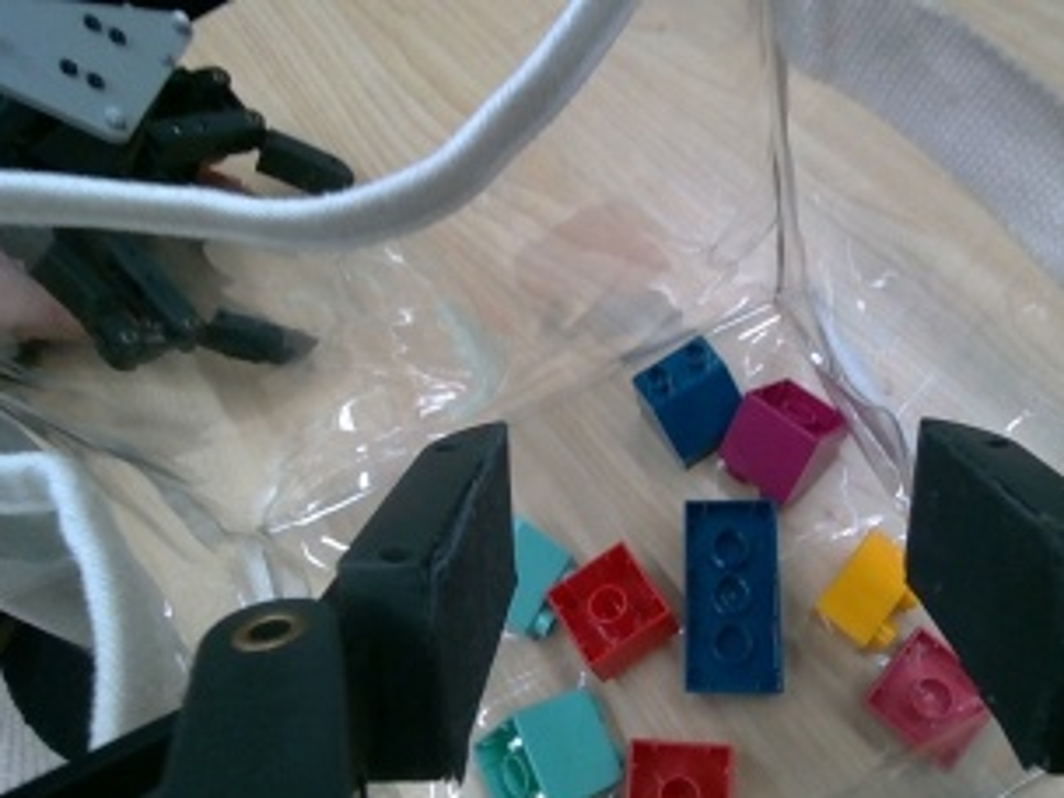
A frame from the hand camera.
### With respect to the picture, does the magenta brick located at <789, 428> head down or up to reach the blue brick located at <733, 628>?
down

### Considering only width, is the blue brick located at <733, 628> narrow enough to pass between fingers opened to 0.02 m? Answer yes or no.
no

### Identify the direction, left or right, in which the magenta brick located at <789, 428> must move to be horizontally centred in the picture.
left

